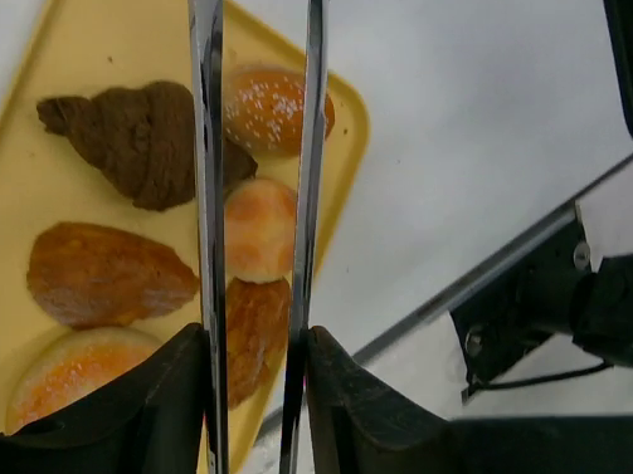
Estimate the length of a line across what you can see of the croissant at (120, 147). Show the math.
Actual size: about 5.7 cm
Endpoints: (112, 88), (127, 196)
Size in the image = sqrt((127 - 112)^2 + (196 - 88)^2) = 109 px
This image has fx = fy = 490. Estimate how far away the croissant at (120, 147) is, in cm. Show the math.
Depth = focal length * actual size / size in the image = 490 * 5.7 / 109 = 25.6 cm
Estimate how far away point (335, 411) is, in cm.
8.3
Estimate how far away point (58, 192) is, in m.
0.277
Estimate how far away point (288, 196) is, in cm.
31.4
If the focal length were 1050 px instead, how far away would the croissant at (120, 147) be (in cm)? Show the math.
Depth = focal length * actual size / size in the image = 1050 * 5.7 / 109 = 54.9 cm
